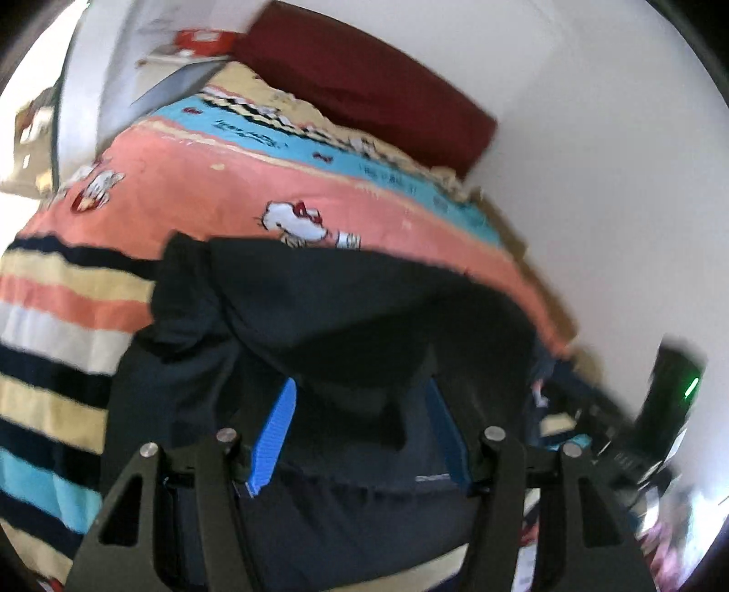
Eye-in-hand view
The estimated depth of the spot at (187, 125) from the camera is 0.587 meters.
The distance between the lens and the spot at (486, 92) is 1.189 meters.
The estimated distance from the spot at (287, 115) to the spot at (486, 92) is 1.196 meters.
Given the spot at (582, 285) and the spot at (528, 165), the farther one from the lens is the spot at (528, 165).
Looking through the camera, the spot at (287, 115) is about 0.949 meters away.
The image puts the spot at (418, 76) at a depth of 1.059 meters.
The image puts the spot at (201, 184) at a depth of 0.446 meters.
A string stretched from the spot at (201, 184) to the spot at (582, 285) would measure 1.267 meters.
